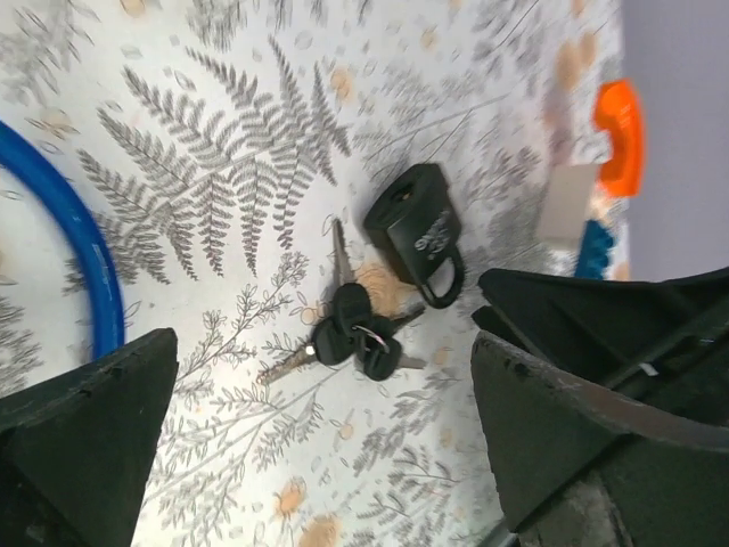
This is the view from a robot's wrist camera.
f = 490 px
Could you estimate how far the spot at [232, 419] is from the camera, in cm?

roughly 23.2 cm

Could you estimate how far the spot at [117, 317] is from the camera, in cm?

roughly 18.3 cm

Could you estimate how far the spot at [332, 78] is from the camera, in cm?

roughly 25.5 cm

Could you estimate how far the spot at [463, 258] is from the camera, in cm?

roughly 31.6 cm

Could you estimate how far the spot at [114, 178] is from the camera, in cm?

roughly 18.6 cm

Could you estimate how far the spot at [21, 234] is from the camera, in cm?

roughly 16.6 cm

